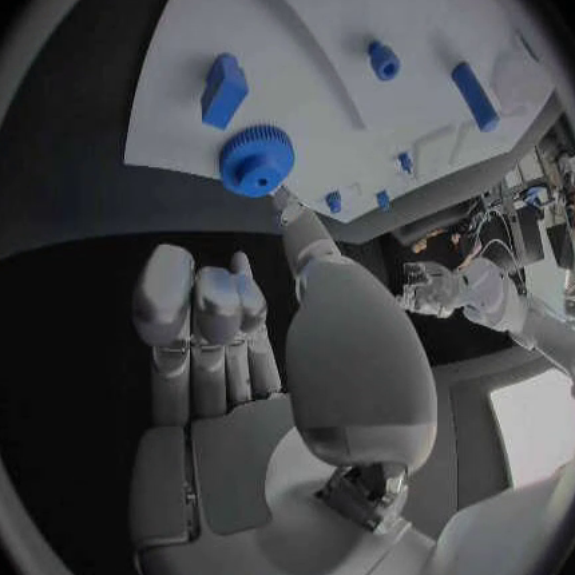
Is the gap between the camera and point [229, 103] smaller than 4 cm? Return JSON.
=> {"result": false}
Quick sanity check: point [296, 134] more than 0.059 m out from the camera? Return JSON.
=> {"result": true}
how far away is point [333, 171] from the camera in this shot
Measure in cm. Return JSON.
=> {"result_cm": 18.6}
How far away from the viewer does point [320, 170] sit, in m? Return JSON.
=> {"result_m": 0.177}
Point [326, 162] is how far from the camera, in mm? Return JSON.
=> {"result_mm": 166}
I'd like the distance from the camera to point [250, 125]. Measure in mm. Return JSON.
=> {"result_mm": 103}
